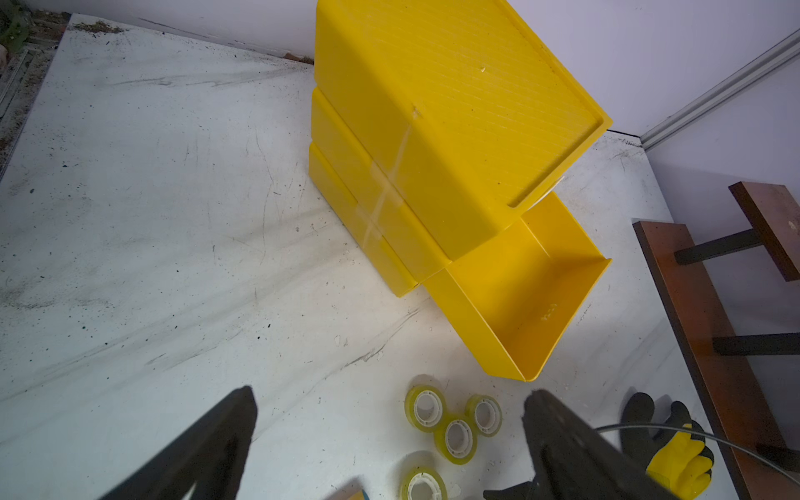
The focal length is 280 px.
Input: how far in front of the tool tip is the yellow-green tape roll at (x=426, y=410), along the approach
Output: 15.8 centimetres.
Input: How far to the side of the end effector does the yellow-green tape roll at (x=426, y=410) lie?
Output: Right: 4.0 centimetres.
